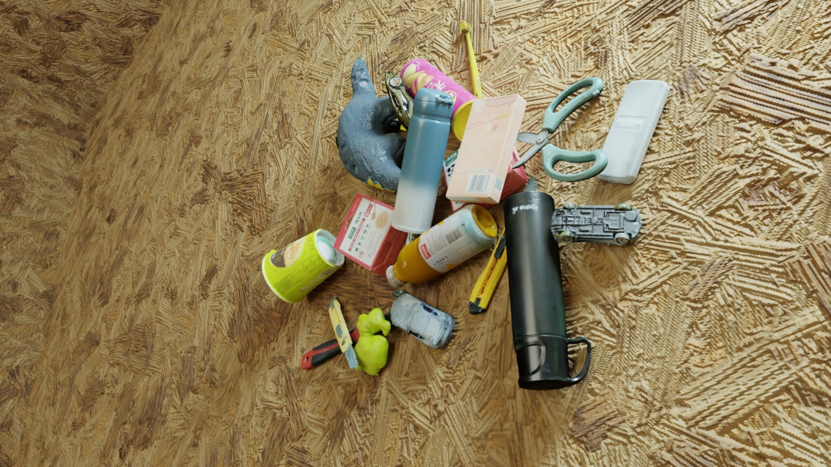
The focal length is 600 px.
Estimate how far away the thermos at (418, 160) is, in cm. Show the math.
Opposite edges: (436, 90), (409, 233)
Actual size across the view ~ 22.6 cm
Apparent size = sqrt((436 - 409)**2 + (233 - 90)**2) = 146 px
Distance from the camera = focal length * actual size / apparent size = 600 * 22.6 / 146 = 92.9 cm
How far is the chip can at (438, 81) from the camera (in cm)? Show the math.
Opposite edges: (403, 66), (466, 125)
Actual size across the view ~ 14.5 cm
Apparent size = sqrt((466 - 403)**2 + (125 - 66)**2) = 86 px
Distance from the camera = focal length * actual size / apparent size = 600 * 14.5 / 86 = 101.2 cm
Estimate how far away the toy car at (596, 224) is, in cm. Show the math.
Opposite edges: (550, 223), (641, 224)
Actual size across the view ~ 11.0 cm
Apparent size = sqrt((641 - 550)**2 + (224 - 223)**2) = 91 px
Distance from the camera = focal length * actual size / apparent size = 600 * 11.0 / 91 = 72.5 cm
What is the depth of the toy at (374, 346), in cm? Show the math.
Opposite edges: (376, 308), (369, 374)
Actual size across the view ~ 10.6 cm
Apparent size = sqrt((376 - 369)**2 + (374 - 308)**2) = 66 px
Distance from the camera = focal length * actual size / apparent size = 600 * 10.6 / 66 = 96.4 cm
